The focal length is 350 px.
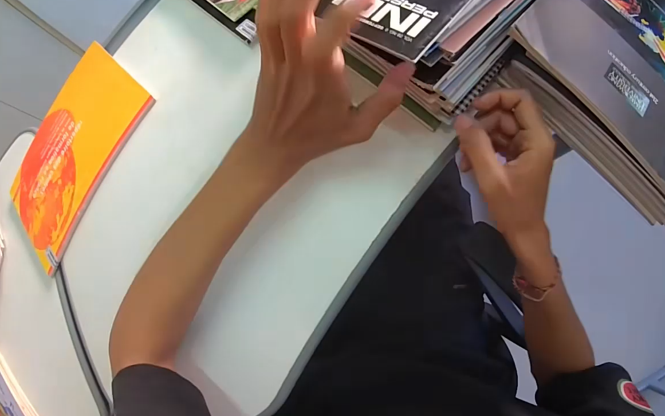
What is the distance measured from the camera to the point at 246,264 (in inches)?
13.24

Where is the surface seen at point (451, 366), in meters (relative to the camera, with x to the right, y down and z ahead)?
(0.185, 0.256, 0.497)

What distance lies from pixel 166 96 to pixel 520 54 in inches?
14.91

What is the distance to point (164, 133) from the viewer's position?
1.203ft

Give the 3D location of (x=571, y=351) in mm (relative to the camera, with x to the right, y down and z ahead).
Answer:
(258, 164, 297)

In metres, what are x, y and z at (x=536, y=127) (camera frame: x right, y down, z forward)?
(0.161, -0.064, 0.240)

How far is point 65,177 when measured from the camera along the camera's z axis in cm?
38.5

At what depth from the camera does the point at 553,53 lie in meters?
0.226

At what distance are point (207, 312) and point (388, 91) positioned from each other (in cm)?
27.4

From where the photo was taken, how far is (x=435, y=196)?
499mm

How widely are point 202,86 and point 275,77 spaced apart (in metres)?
0.178

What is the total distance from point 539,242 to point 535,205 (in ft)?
0.129

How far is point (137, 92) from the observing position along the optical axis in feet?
1.237

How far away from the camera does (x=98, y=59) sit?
0.399 m

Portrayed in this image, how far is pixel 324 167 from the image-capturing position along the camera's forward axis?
0.332 meters

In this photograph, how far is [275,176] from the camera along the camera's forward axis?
27.9 centimetres

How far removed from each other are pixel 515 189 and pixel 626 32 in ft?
0.695
